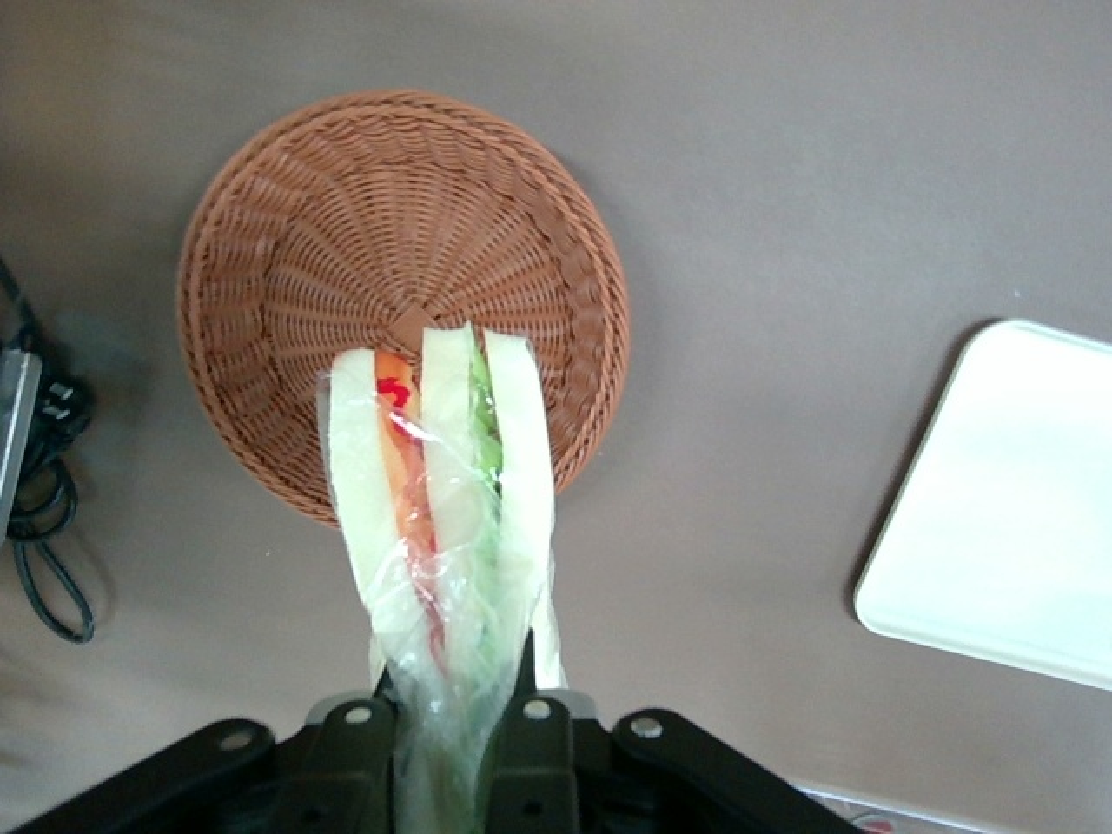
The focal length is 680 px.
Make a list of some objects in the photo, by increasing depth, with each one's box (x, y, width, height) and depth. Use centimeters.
brown wicker basket: [179, 90, 450, 435]; 45.0 cm
white tray: [855, 321, 257, 367]; 52.9 cm

